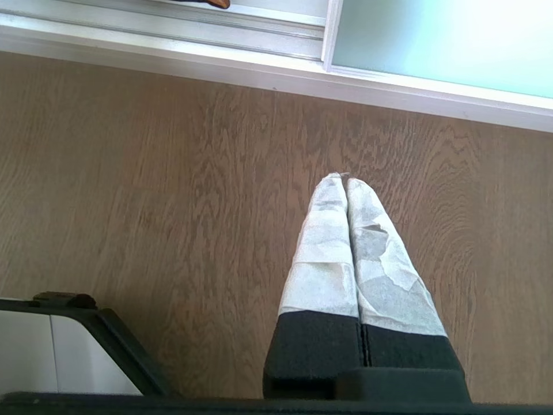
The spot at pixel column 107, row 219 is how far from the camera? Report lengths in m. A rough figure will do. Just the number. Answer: 0.65
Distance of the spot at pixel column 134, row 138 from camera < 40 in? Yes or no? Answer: yes
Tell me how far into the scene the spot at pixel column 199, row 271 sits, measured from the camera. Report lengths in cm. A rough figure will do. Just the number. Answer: 63
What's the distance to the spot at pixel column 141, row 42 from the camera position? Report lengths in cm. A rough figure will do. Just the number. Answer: 64
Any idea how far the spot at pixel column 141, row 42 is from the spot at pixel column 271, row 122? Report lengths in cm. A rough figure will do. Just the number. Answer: 25
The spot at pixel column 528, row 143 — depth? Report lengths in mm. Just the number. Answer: 637
